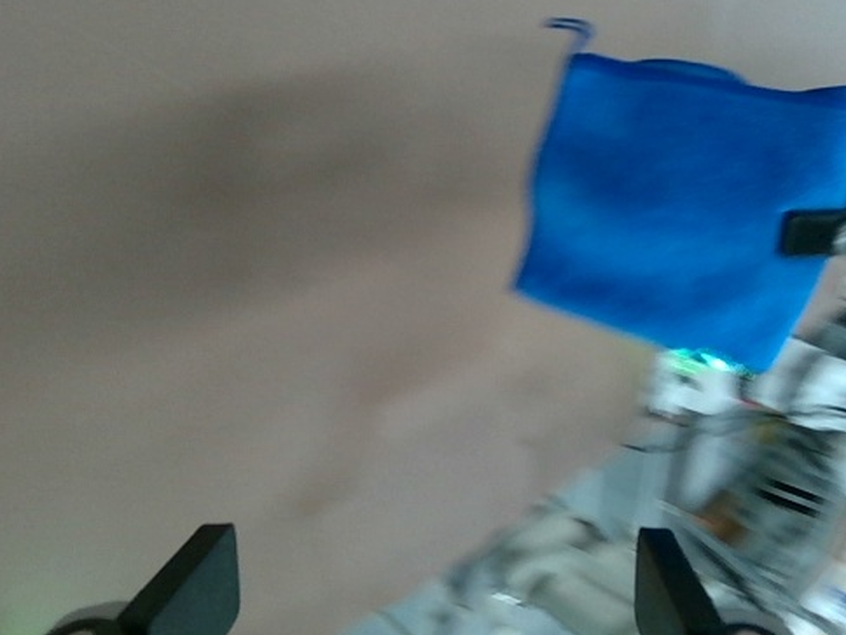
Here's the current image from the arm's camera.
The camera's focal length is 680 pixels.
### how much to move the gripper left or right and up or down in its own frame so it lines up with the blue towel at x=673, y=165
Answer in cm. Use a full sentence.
The alignment correction needed for the blue towel at x=673, y=165 in the end effector's frame is 11.7 cm right and 12.4 cm up.

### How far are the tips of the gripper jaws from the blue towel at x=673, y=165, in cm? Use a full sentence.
Distance from the claw tips to the blue towel at x=673, y=165 is estimated at 27.8 cm.

